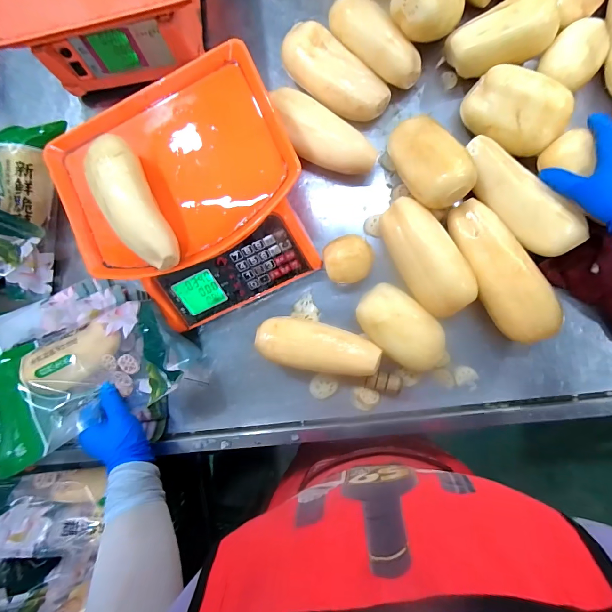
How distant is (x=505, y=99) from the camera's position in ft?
1.414

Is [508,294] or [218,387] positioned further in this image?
[218,387]

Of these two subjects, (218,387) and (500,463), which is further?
(500,463)

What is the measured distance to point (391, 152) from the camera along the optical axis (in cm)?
48.3

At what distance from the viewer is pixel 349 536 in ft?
0.727

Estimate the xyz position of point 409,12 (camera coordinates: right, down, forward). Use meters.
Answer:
(0.130, -0.368, 0.436)

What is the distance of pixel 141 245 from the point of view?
15.15 inches

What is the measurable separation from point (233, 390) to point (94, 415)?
0.191m

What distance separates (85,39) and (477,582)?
0.726 meters

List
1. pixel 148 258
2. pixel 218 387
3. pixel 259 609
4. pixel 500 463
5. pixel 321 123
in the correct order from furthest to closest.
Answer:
pixel 500 463 > pixel 218 387 > pixel 321 123 > pixel 148 258 > pixel 259 609

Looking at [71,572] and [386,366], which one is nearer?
[386,366]

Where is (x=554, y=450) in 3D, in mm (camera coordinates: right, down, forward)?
(913, 532, 1276)

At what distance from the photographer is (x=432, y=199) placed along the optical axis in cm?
43.3

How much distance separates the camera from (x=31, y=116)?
0.596 meters

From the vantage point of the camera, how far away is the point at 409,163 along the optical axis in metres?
0.451

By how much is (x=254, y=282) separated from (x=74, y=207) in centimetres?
24.4

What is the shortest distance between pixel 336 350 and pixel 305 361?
0.043 m

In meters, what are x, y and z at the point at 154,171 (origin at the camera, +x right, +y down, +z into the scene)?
(-0.187, -0.166, 0.426)

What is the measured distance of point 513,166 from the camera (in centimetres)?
42.8

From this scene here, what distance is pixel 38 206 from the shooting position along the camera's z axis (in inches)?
21.28

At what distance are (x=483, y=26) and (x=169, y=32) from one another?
16.26 inches

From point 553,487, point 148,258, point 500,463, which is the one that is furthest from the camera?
point 553,487

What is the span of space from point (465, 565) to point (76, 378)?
530mm
